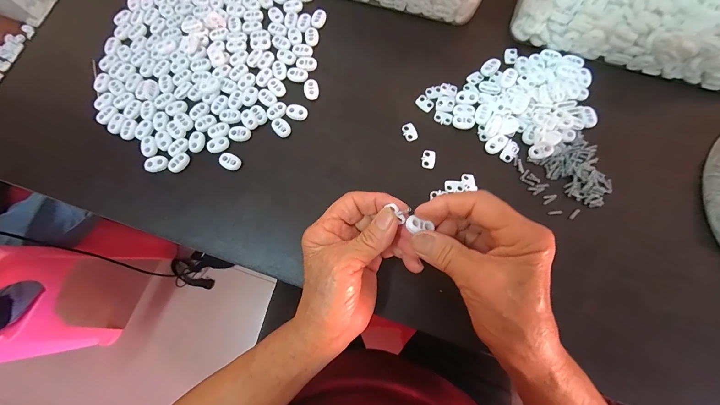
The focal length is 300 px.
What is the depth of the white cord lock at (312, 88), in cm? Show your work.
Opposite edges: (311, 78), (311, 100)
Physical span ≈ 2.4 cm
Apparent span = 100 - 78 = 22 px
Depth = focal length * physical span / apparent span = 300 * 2.4 / 22 = 32.7 cm
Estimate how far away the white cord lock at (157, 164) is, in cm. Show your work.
Opposite edges: (143, 167), (168, 160)
Physical span ≈ 2.6 cm
Apparent span = sqrt((168 - 143)^2 + (167 - 160)^2) = 26 px
Depth = focal length * physical span / apparent span = 300 * 2.6 / 26 = 30.0 cm
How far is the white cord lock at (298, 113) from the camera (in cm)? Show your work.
Opposite edges: (285, 112), (308, 112)
Physical span ≈ 2.4 cm
Apparent span = 308 - 285 = 23 px
Depth = focal length * physical span / apparent span = 300 * 2.4 / 23 = 31.3 cm
